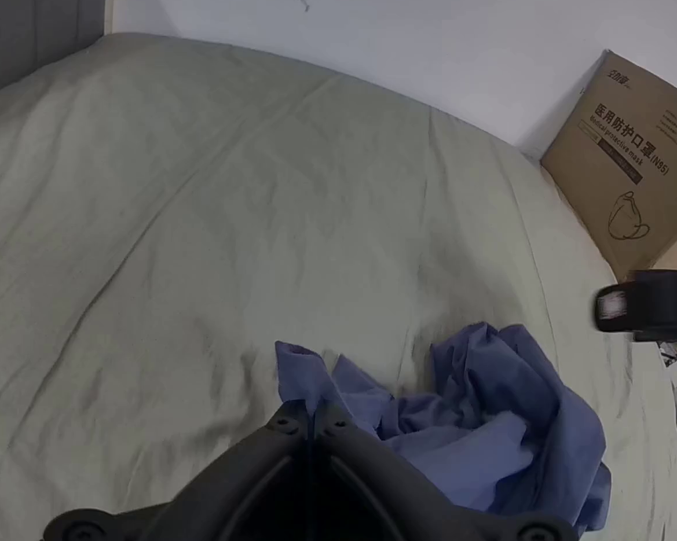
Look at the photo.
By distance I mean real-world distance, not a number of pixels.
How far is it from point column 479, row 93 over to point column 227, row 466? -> about 1097 millimeters
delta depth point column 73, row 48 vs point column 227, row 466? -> about 463 millimeters
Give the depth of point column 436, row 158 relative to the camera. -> about 600 millimeters
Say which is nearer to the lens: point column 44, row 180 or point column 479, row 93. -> point column 44, row 180
